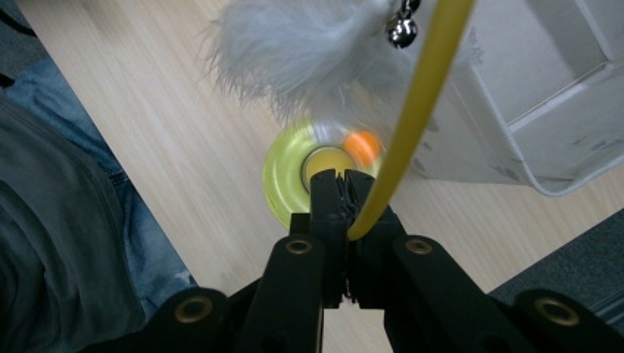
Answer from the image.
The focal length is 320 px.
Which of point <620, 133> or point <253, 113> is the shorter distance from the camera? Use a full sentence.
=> Of point <620, 133> and point <253, 113>, the camera is closer to point <620, 133>.
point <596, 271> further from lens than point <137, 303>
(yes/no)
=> yes
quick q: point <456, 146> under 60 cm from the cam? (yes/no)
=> yes
